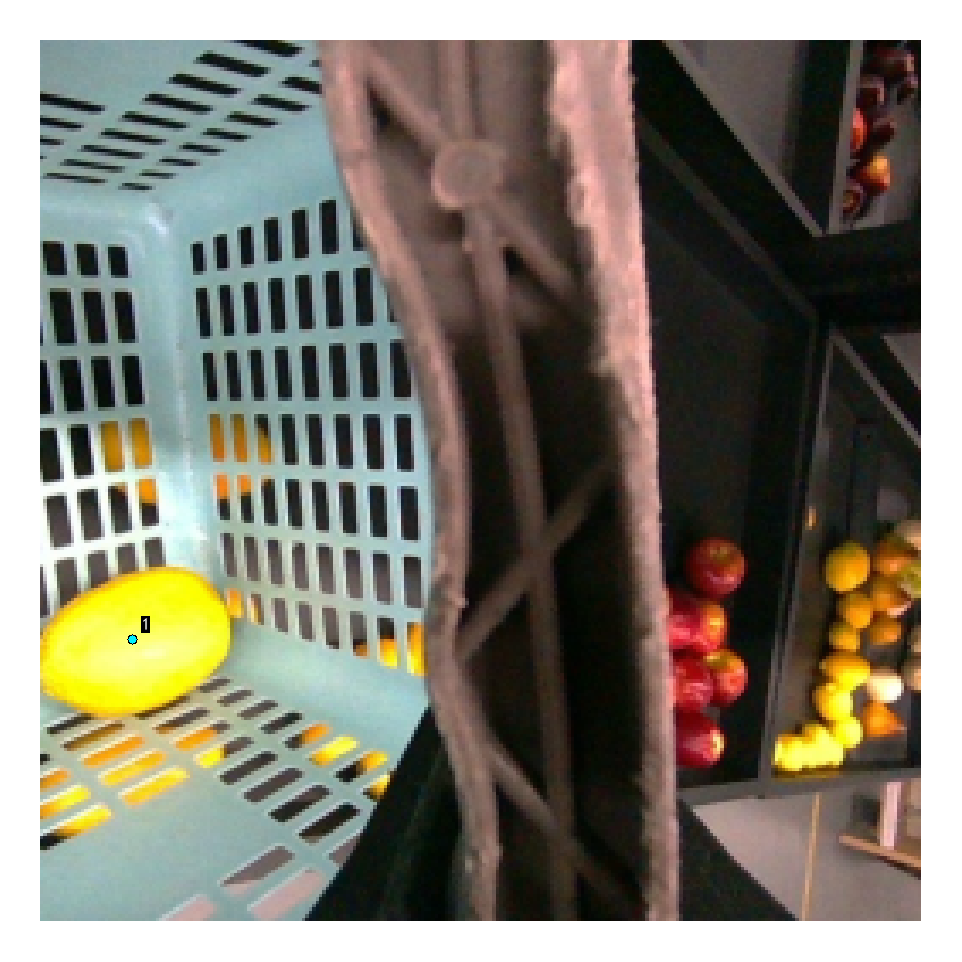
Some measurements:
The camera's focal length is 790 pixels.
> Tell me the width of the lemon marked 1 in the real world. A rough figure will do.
55 mm, roughly.
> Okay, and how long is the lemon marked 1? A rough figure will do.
78 mm or so.
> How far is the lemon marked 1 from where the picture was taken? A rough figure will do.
It's roughly 307 mm from the lens.
